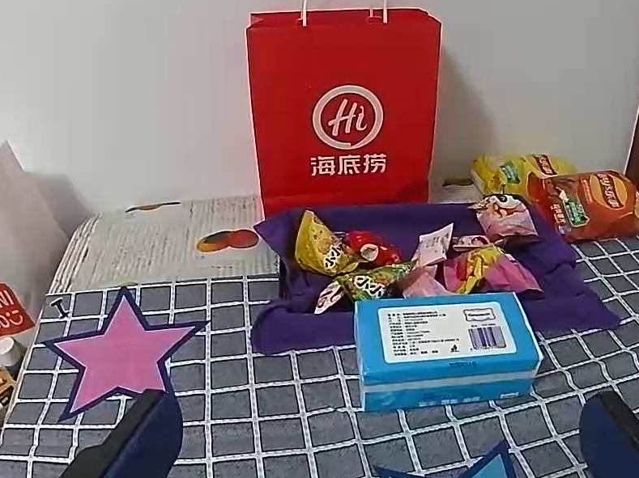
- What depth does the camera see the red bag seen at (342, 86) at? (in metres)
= 0.551
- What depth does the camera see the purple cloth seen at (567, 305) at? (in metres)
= 0.496
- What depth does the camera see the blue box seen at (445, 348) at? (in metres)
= 0.409
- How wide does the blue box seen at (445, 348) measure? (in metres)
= 0.097
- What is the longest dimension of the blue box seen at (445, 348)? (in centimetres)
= 15.7
